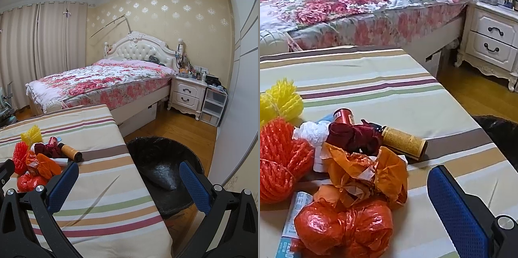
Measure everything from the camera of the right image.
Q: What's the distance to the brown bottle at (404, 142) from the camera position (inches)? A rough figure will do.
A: 10
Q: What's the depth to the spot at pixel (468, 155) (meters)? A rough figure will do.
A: 0.29
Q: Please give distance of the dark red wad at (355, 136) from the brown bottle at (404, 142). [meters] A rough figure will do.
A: 0.06
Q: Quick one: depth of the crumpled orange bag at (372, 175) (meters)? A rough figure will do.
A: 0.19
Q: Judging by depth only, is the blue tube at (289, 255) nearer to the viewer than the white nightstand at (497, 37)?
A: yes
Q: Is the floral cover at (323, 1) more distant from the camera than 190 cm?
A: no
